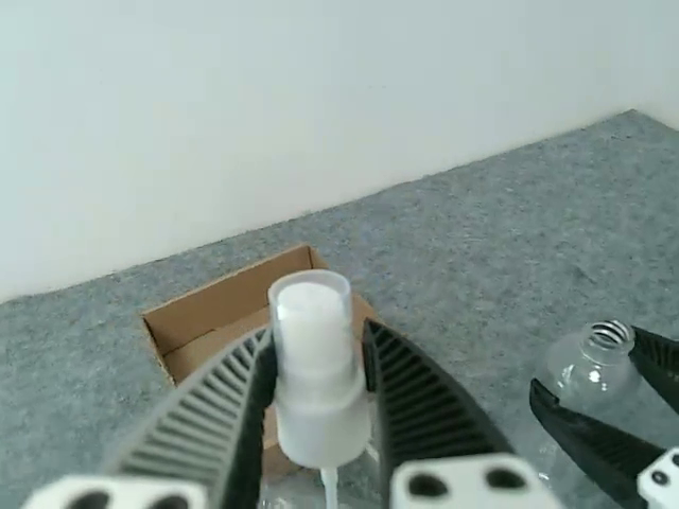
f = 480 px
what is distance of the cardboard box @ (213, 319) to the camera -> 0.453 m.
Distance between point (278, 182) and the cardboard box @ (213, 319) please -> 0.205 m.
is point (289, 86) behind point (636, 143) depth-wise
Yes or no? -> No.
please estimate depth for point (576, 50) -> 0.627 m.
